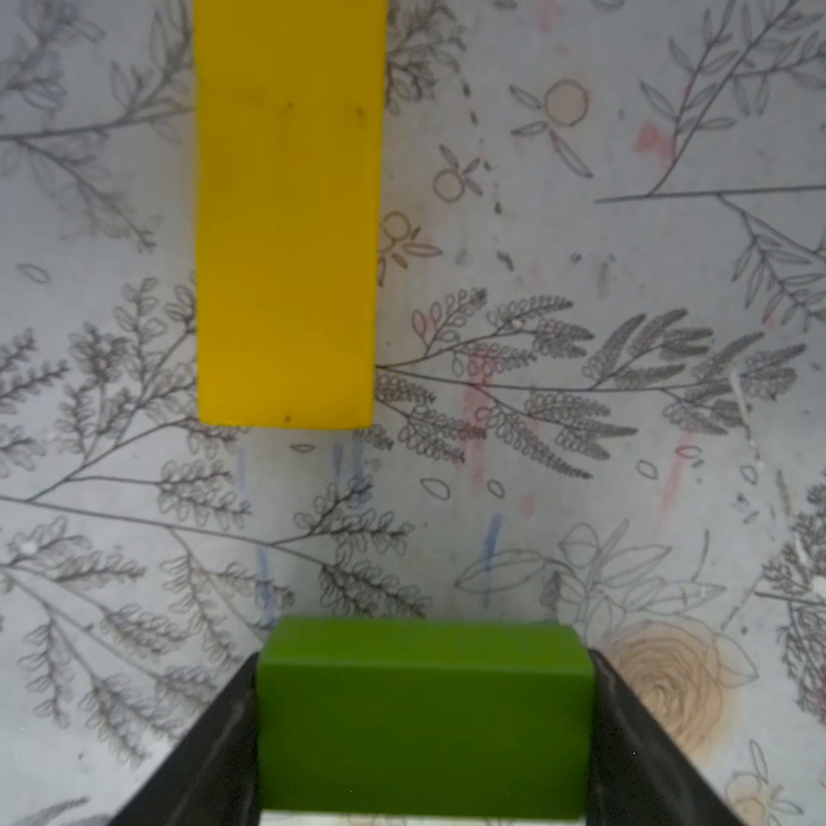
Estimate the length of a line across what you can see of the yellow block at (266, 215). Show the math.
True span ≈ 2.9 cm
Edge pixels: (196, 215), (379, 215)
Apparent span = 379 − 196 = 183 px
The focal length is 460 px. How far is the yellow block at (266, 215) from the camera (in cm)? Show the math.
Depth = focal length × true span / apparent span = 460 × 2.9 / 183 = 7.3 cm
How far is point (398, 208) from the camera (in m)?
0.091
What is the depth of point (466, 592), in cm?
10.4
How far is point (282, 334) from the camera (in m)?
0.078
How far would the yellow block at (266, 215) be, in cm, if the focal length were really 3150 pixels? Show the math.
Depth = focal length × true span / apparent span = 3150 × 2.9 / 183 = 49.9 cm
